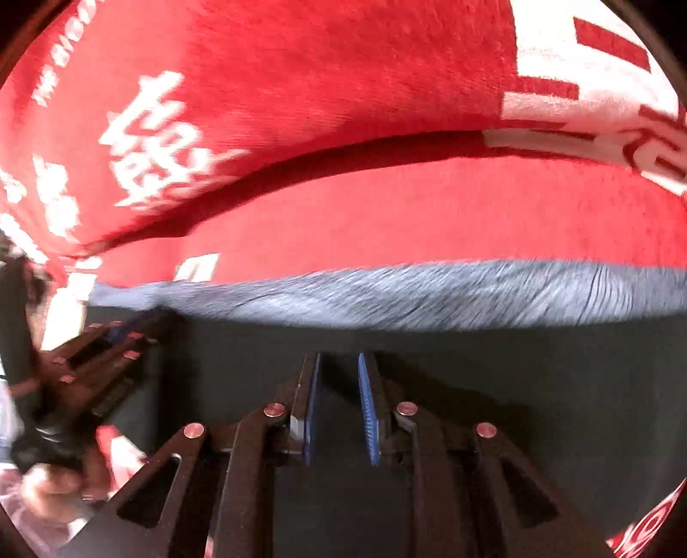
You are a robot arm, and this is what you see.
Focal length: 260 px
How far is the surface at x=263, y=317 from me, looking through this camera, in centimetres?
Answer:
14.9 cm
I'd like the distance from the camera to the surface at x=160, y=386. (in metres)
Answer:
0.176 m
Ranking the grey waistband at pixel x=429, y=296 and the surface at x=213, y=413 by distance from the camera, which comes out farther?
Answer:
the surface at x=213, y=413
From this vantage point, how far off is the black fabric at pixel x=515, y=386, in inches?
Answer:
3.7 in
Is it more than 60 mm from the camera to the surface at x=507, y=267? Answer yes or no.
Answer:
yes
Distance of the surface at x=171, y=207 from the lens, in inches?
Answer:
8.5 in
